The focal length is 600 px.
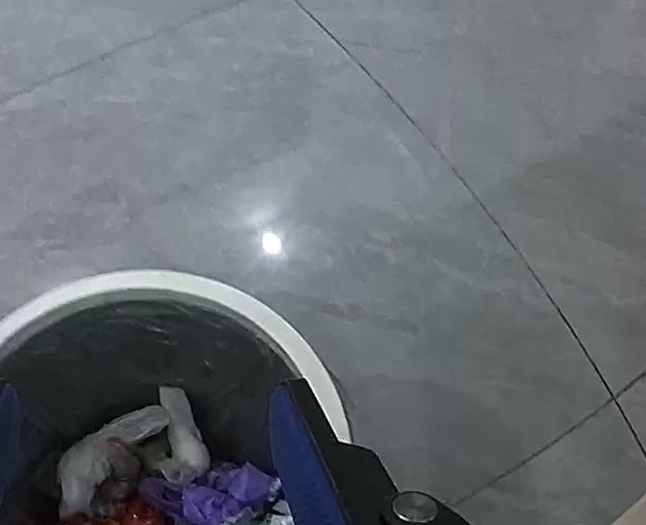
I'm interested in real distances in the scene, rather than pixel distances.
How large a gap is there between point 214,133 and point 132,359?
440 millimetres

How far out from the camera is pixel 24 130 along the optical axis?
804 mm

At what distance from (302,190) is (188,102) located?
232mm

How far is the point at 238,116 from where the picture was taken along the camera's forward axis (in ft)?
2.632

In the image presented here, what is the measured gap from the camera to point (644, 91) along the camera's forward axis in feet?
2.742

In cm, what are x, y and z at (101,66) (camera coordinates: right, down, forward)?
(-34.2, -31.5, 87.5)

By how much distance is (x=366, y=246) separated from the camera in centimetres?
69.4

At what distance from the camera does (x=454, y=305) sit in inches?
25.81

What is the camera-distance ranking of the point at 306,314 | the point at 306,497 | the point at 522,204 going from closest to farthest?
the point at 306,497 < the point at 306,314 < the point at 522,204

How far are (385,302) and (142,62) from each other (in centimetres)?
54.2

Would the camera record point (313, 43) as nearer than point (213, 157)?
No

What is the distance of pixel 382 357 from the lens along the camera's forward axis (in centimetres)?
62.4

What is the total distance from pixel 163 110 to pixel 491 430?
1.965 feet

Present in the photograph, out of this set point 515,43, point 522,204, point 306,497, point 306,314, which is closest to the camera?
point 306,497

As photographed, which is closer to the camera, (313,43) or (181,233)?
(181,233)

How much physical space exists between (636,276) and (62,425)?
0.650 m

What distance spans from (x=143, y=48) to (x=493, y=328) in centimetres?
67.4

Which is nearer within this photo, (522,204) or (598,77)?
(522,204)

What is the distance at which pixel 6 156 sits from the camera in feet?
2.543

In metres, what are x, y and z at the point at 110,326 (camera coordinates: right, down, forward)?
(-0.140, 0.043, 0.383)

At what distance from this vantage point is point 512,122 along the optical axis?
0.795 m

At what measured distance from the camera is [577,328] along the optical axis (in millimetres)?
639

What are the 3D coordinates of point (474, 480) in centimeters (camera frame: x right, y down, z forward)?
(16.0, 21.0, 55.7)
